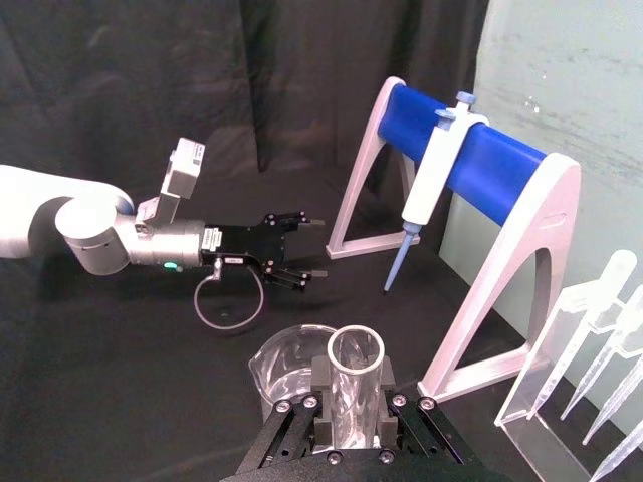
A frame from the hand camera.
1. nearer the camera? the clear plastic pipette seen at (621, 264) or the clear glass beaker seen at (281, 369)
the clear plastic pipette
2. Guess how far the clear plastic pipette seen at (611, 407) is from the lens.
12.0 inches
